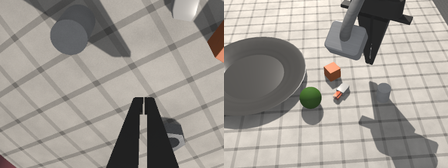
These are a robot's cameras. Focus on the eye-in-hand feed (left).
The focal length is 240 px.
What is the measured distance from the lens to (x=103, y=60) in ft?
0.62

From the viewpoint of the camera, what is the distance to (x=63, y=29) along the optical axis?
14.6cm

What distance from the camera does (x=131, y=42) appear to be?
0.586 ft

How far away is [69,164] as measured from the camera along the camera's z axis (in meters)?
0.28

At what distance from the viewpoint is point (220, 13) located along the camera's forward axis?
6.17 inches

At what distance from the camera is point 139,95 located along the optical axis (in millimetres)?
208

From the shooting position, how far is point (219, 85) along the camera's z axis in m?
0.19

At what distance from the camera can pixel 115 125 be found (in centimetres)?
23.2

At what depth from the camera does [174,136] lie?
215 millimetres
